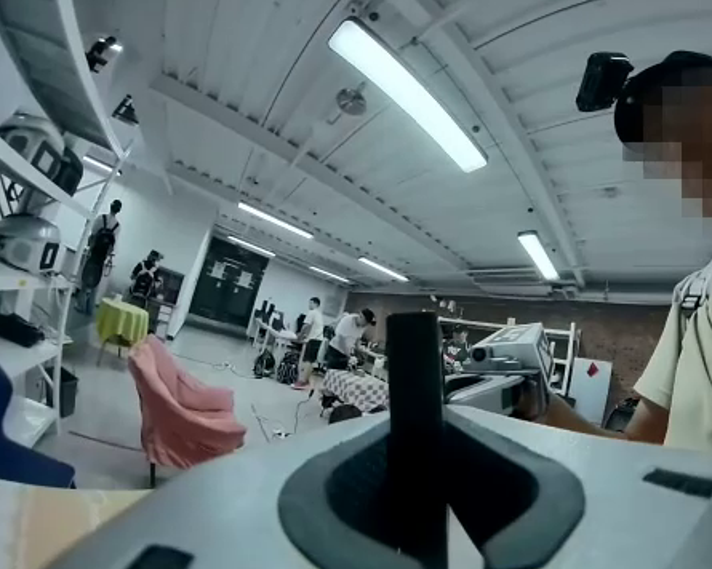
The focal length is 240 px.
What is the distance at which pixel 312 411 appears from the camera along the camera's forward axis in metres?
3.24

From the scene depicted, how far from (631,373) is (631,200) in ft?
8.82

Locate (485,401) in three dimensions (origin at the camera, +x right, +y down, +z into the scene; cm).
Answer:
(10.3, 10.0, 16.8)

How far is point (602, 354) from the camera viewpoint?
2378 mm

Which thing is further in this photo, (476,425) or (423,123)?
(423,123)

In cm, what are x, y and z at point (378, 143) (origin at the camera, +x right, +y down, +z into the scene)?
(15.7, -130.7, 205.9)

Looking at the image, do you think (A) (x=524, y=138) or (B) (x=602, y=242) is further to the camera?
(B) (x=602, y=242)

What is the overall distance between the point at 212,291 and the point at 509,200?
6.15 meters

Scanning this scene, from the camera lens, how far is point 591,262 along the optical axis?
2.40 m

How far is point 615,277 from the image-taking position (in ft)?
7.55

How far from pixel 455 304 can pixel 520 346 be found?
4825 mm

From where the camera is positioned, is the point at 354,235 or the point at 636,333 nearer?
the point at 636,333

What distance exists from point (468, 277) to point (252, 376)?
168.43 inches

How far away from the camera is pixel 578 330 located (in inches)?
106.37

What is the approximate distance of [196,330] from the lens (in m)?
5.48

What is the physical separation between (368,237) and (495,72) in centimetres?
348.1

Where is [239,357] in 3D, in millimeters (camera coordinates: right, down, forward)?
(-2494, 1491, 4971)

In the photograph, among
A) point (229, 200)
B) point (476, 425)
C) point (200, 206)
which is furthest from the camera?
point (200, 206)

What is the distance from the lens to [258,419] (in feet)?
8.48

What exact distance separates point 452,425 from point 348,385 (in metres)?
2.94

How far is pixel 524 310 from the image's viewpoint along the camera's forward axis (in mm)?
3691

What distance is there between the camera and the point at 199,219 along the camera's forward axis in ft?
15.86

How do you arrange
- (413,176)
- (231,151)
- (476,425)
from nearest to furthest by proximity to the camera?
(476,425), (413,176), (231,151)
